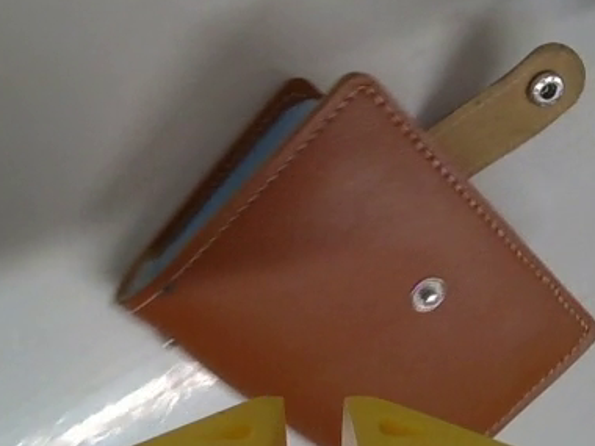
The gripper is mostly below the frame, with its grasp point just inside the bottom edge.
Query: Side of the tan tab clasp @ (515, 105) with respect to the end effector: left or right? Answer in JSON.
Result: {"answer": "right"}
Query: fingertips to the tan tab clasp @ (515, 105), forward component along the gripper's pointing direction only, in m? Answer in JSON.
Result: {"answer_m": 0.093}
